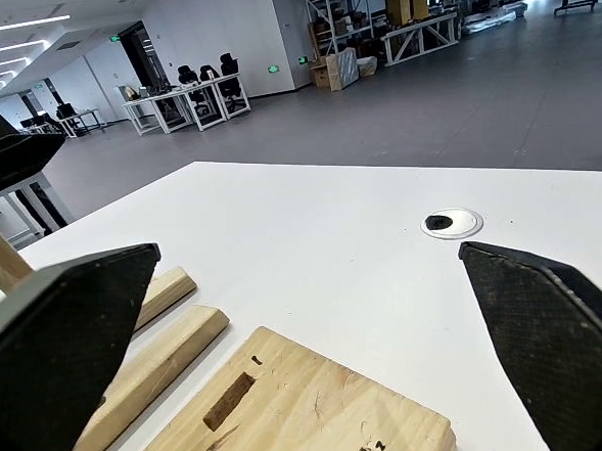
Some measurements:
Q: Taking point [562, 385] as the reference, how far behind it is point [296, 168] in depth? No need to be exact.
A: Close to 50 centimetres.
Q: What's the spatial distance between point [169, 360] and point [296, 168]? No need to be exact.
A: About 40 centimetres.
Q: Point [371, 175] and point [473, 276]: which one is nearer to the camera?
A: Point [473, 276], by the look of it.
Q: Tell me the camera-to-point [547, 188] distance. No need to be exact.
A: 31 centimetres from the camera.
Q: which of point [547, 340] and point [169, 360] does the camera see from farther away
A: Point [169, 360] is further away.
